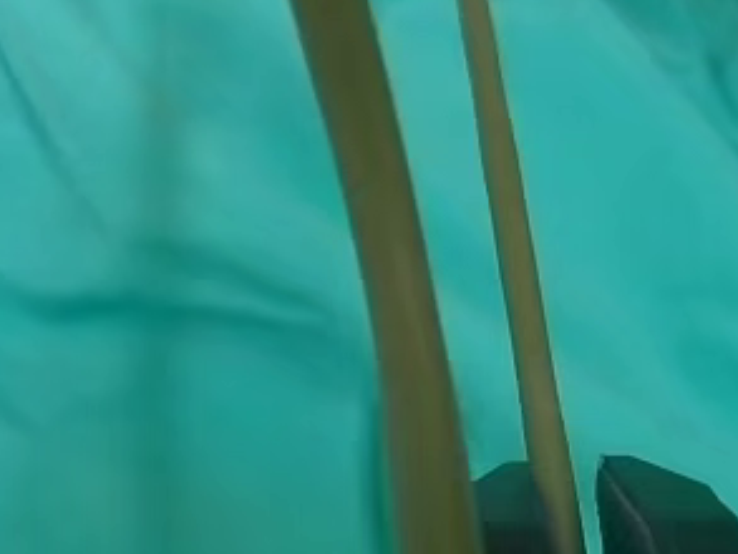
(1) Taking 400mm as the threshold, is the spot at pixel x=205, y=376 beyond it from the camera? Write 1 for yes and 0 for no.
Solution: 0
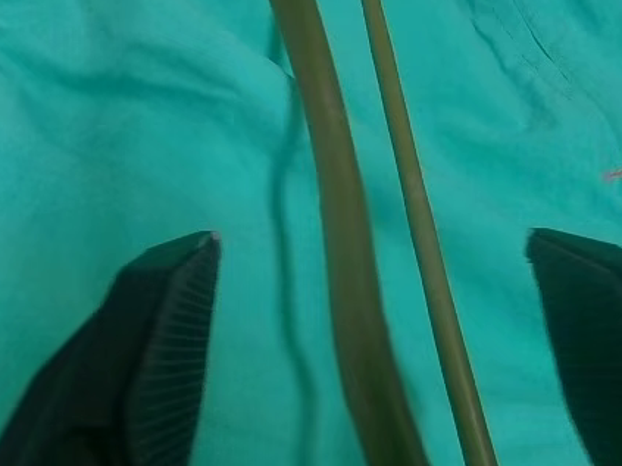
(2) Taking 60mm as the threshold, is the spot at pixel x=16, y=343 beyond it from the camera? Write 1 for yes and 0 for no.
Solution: 1
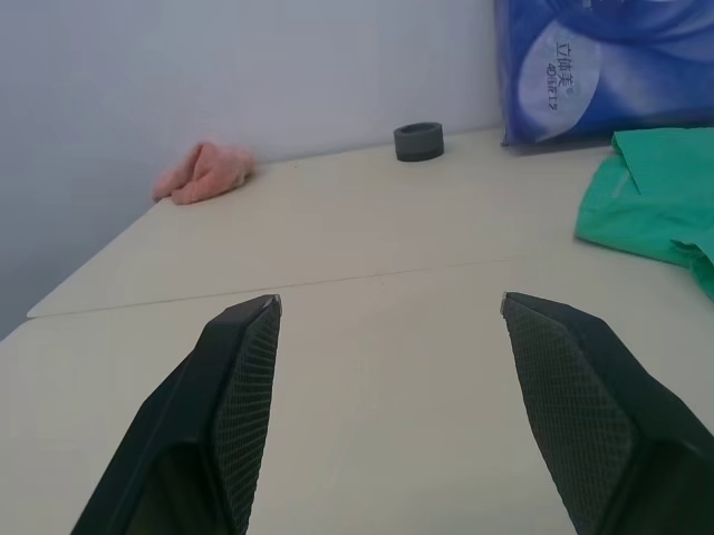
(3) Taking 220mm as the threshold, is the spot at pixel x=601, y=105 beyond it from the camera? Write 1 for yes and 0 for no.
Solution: 1
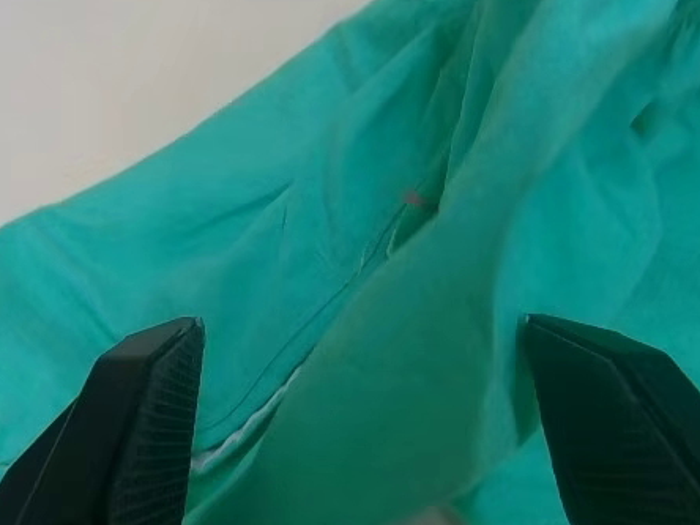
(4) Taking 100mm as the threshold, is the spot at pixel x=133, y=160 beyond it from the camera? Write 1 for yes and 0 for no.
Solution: 1
